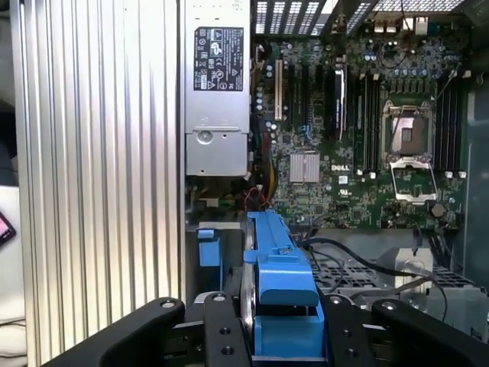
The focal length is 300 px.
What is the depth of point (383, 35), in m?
0.438
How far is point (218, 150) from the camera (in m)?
0.310
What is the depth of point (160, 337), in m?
0.091
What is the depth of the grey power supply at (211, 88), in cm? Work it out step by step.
Actual span ≈ 6.6 cm
Edges: (185, 88), (249, 88)
Span in the image = 249 - 185 = 64 px
Depth = focal length · actual span / span in the image = 300 · 6.6 / 64 = 30.9 cm
